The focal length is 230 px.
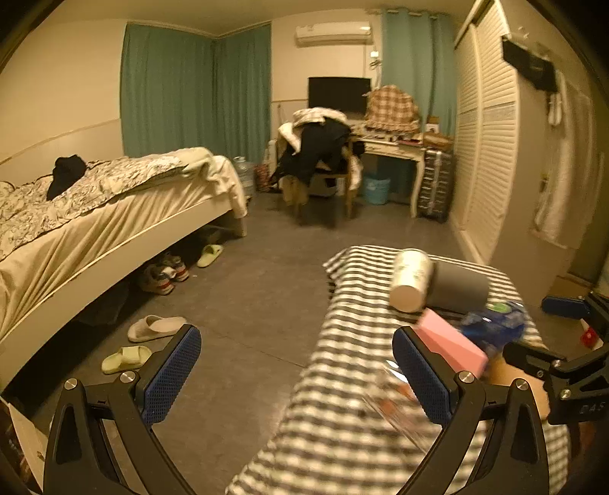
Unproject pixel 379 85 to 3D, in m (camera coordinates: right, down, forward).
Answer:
(0.913, -1.918, 1.912)

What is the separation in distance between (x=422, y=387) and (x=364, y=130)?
2.531 meters

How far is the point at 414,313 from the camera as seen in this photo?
0.313 m

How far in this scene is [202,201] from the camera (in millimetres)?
1218

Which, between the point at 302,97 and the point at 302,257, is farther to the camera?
the point at 302,97

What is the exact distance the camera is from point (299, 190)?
1.887 meters

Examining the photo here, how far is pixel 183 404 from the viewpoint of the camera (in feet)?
2.053

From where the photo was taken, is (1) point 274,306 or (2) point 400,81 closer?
(1) point 274,306

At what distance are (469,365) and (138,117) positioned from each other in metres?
3.007

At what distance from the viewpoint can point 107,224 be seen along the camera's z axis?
71.5 centimetres

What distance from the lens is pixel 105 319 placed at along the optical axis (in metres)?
0.878

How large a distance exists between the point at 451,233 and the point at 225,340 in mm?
2043

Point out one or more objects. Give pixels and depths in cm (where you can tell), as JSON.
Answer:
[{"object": "white cup", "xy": [411, 280], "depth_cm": 29.6}, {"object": "bed", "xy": [95, 213]}, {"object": "checked tablecloth", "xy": [343, 419], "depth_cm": 19.0}, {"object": "grey cylinder", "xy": [459, 286], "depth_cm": 27.7}, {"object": "blue packet", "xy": [495, 329]}, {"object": "pink box", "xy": [451, 345], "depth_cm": 19.5}]

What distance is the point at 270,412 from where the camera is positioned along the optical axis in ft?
2.096

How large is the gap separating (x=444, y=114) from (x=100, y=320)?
3.316 metres

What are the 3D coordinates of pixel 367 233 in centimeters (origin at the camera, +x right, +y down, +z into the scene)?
(56.6, -21.2, 177.8)

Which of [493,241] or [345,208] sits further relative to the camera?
[345,208]

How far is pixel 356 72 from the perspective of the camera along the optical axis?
1.934 metres
